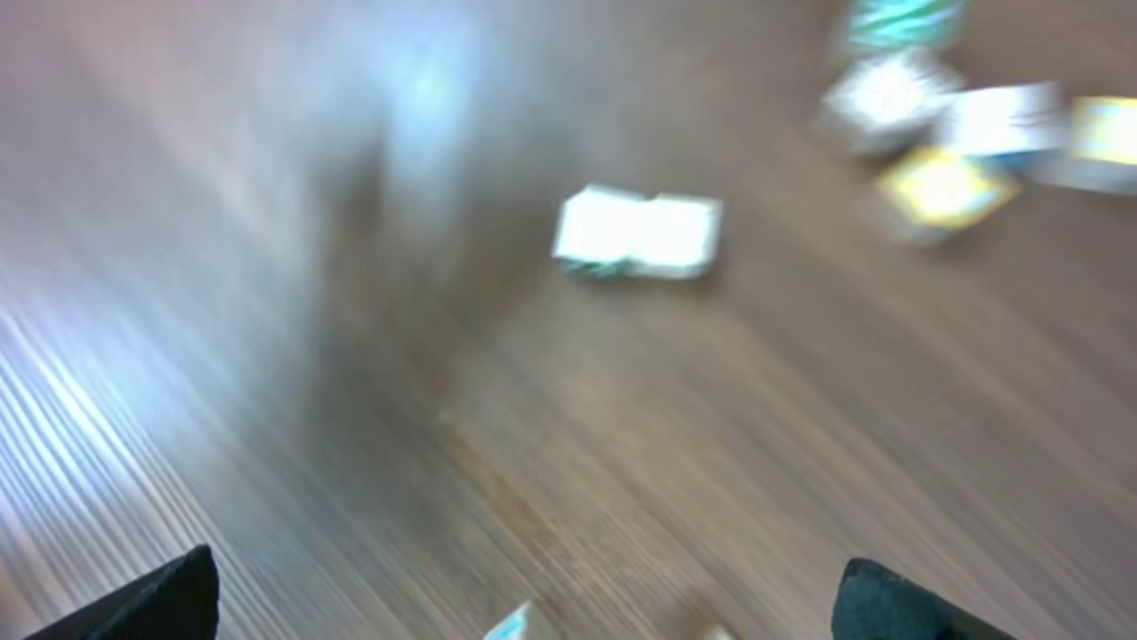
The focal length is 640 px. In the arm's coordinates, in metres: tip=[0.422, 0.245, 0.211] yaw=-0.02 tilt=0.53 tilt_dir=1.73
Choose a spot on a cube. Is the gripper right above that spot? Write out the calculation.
Cube: at (891, 97)
Where the gripper would land: (577, 468)
Error right in the image ≈ 0.145 m
Error up in the image ≈ 0.170 m
Image right, in the arm's axes = (cos(yaw), sin(yaw)) = (cos(-0.02), sin(-0.02)) = (1.000, -0.020)
Image up, in the arm's axes = (-sin(yaw), cos(yaw)) = (0.020, 1.000)
Move = error right · image right + error up · image up = 0.145 · (1.000, -0.020) + 0.170 · (0.020, 1.000) = (0.148, 0.167) m
Goal = tip + move = (0.422, 0.245) + (0.148, 0.167) = (0.570, 0.412) m
Length of the move = √(0.148² + 0.167²) = 0.223 m
Lined up (within 0.02 m)? 0.223 ≥ 0.02, so no
